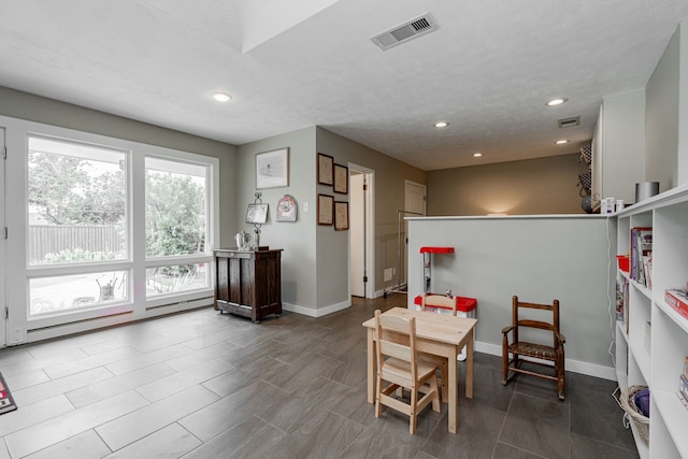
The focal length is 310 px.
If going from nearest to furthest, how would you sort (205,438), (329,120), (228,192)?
(205,438) < (329,120) < (228,192)

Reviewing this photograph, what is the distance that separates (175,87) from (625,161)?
181 inches

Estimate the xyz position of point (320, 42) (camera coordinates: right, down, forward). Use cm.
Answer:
(-17, -140, 232)

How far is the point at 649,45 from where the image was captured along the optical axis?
2.35 metres

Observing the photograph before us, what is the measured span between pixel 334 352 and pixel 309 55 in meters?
2.73

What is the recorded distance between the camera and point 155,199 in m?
4.45

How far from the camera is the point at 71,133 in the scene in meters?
3.59

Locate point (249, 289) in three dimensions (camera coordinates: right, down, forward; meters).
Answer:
(-1.26, 0.81, 4.15)

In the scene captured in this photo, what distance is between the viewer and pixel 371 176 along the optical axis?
5.50m

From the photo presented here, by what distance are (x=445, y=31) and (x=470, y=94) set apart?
48.4 inches

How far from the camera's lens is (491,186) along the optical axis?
260 inches

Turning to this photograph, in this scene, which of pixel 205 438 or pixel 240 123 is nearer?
pixel 205 438

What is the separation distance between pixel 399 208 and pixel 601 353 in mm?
4148

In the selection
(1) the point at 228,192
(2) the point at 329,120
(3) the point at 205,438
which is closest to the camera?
(3) the point at 205,438

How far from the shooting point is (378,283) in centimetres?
570

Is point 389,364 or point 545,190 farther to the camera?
point 545,190

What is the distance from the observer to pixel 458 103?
353 cm

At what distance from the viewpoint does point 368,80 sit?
116 inches

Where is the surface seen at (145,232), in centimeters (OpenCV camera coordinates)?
(-274, 4, 428)

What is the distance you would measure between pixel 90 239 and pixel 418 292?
13.2 ft

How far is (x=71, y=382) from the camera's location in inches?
98.3

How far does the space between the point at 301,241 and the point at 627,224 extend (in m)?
3.52

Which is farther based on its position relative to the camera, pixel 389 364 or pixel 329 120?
pixel 329 120
